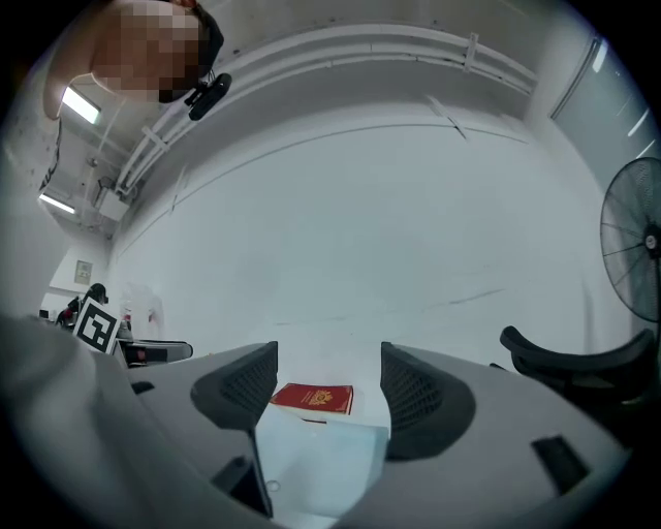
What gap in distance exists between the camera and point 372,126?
2.593 feet

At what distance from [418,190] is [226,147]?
1646 millimetres

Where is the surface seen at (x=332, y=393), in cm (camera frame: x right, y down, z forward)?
(0.8, 46.1, 46.8)

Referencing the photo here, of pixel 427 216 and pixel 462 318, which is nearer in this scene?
pixel 462 318

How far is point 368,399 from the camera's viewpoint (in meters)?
0.463

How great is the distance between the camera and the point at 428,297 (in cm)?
54.1

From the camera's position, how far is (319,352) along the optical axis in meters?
0.572

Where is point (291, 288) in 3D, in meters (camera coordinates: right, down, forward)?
(-0.164, 0.102, 0.658)

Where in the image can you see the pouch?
[321, 465]

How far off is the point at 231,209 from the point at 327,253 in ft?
2.294

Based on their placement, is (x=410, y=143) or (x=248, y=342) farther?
(x=410, y=143)

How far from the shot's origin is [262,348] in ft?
0.259

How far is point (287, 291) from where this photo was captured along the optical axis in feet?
2.160

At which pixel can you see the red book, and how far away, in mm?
(311, 398), 444 mm

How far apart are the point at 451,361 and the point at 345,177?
844 mm

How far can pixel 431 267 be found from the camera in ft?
1.846

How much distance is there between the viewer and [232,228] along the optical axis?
80.9 centimetres

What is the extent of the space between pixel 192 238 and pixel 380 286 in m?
1.238

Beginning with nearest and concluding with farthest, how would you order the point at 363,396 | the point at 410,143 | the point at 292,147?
the point at 363,396 → the point at 410,143 → the point at 292,147
